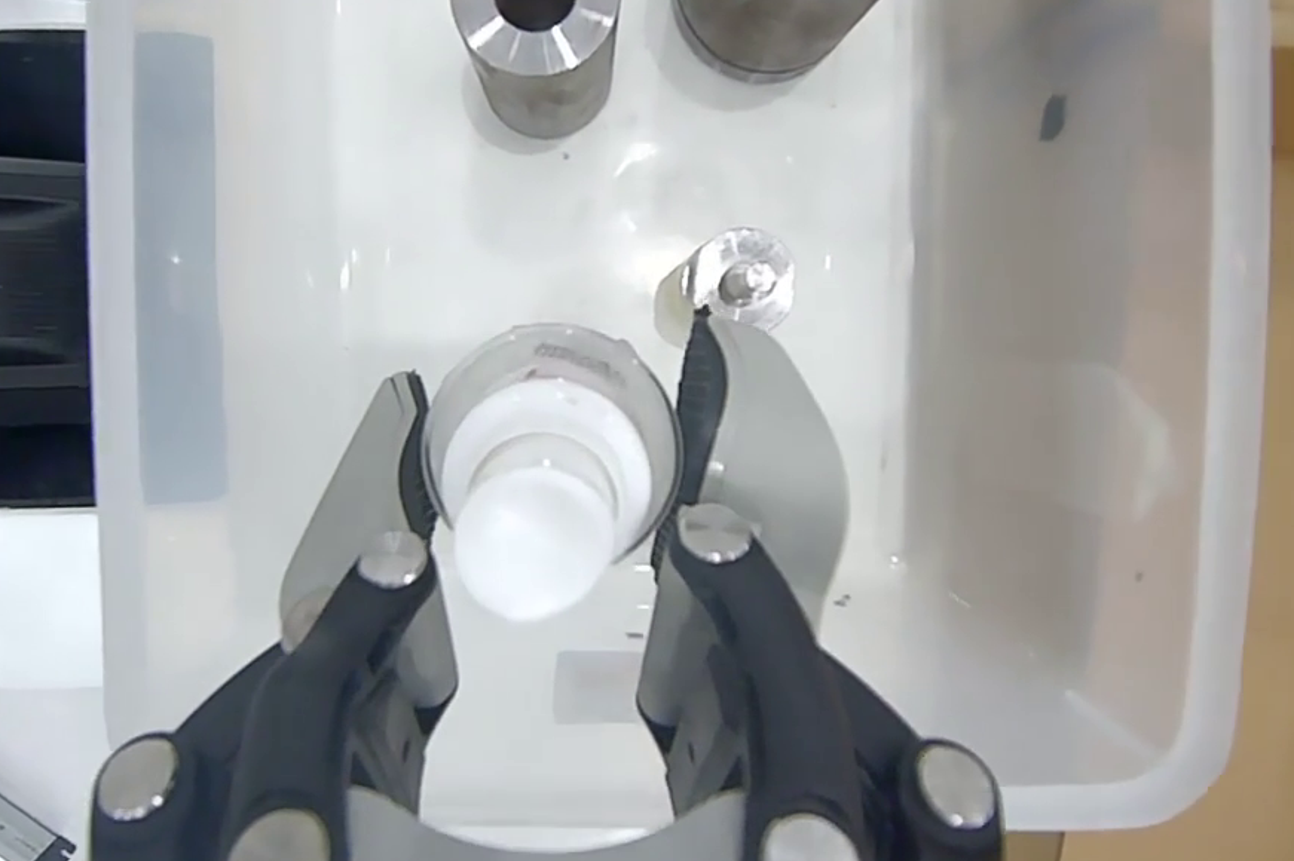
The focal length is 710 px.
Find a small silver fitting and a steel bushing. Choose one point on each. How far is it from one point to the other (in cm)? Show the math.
Small silver fitting: pixel (743, 279), depth ≈ 16.3 cm
Steel bushing: pixel (538, 14), depth ≈ 16.3 cm
Difference in the image plane ≈ 7.7 cm
Depth difference = 16.3 - 16.3 = 0.0 cm
Distance = √(difference in the image plane² + depth difference²) = √(7.7² + 0.0²) = 7.7 cm
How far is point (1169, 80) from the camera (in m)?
0.12
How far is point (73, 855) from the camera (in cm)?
79.9
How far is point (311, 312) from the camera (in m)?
0.21
